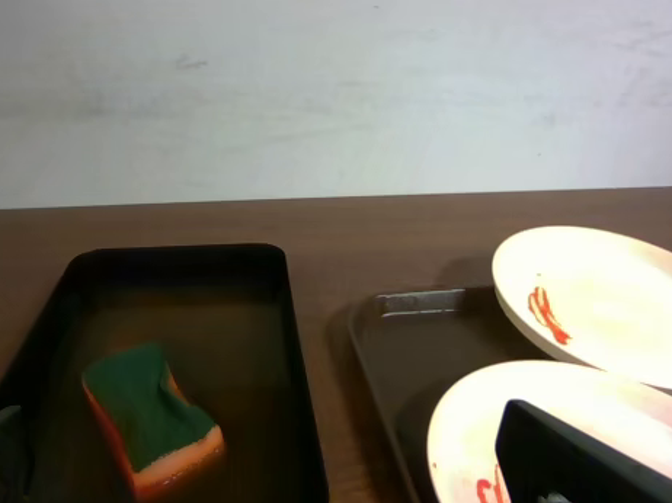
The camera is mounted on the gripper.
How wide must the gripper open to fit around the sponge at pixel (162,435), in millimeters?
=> 49mm wide.
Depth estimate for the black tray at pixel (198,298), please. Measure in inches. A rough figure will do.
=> It's 17in away.
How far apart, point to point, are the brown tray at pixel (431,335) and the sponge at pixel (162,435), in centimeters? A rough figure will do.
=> 23cm or so.
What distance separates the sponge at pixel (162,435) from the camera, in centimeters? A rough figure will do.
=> 27cm from the camera.
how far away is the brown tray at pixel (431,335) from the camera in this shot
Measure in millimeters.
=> The brown tray at pixel (431,335) sits about 383mm away.
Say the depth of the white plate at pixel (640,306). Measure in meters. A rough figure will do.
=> Roughly 0.39m from the viewpoint.
